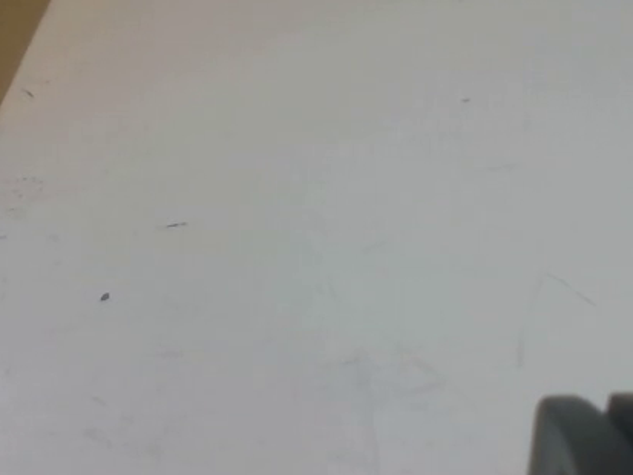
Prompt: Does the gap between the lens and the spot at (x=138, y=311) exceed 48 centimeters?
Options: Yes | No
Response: No

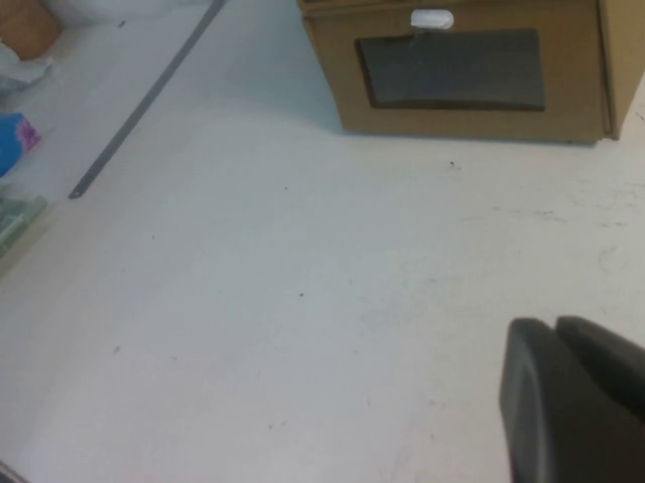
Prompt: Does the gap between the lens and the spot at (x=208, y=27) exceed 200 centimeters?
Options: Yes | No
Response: No

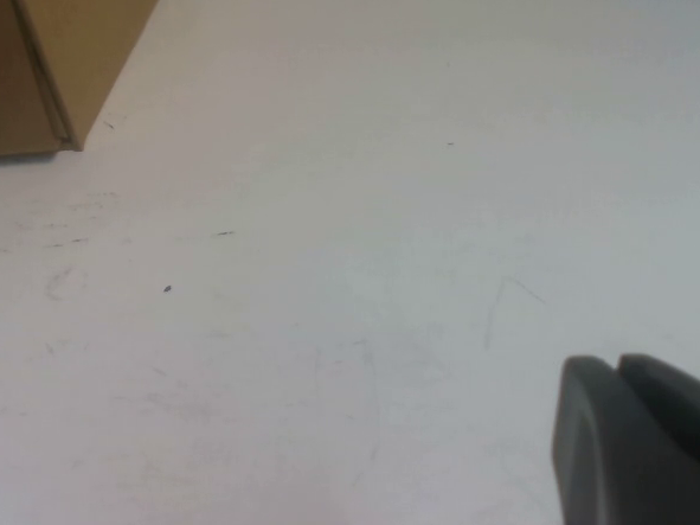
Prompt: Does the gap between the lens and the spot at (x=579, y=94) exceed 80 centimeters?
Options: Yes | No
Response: No

